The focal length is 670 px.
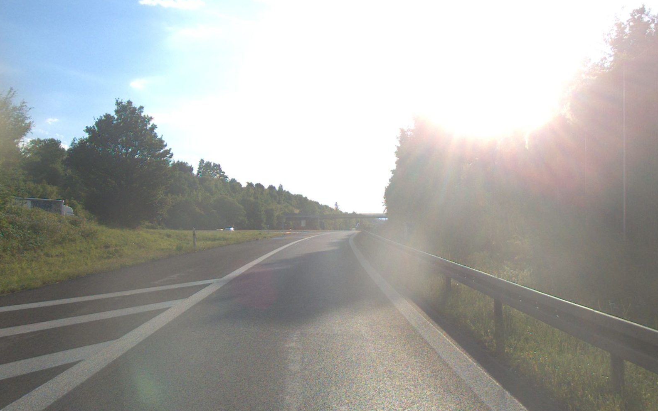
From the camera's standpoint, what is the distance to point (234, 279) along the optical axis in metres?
16.3

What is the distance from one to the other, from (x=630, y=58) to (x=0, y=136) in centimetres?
2020

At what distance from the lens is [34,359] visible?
22.6 ft

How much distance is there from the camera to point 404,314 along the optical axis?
10719 millimetres

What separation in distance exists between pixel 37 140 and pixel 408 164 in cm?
3683

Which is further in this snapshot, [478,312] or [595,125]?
[595,125]

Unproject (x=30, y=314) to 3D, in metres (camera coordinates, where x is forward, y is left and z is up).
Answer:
(10.24, 4.59, -1.60)

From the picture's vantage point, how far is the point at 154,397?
18.3 feet

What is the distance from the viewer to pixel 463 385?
634cm

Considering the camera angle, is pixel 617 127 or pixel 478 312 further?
pixel 617 127

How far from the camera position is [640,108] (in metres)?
15.1

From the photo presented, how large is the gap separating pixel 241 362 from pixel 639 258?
8376 mm

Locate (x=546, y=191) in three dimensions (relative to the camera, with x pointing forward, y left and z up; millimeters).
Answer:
(26425, -8545, 520)

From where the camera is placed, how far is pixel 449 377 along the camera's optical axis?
6602mm

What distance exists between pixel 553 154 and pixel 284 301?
15743 millimetres

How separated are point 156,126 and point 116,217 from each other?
6.02 metres

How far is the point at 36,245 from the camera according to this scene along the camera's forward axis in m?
22.5

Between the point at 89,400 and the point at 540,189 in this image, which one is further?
the point at 540,189

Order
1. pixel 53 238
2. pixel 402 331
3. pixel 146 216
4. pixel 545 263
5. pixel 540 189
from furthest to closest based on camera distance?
1. pixel 146 216
2. pixel 540 189
3. pixel 53 238
4. pixel 545 263
5. pixel 402 331

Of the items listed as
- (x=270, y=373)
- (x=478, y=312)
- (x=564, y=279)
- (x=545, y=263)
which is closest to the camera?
(x=270, y=373)

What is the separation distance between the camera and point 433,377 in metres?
6.31

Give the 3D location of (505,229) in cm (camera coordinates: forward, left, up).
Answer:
(2196, -575, -75)

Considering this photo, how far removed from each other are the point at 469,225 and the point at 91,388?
75.6 feet
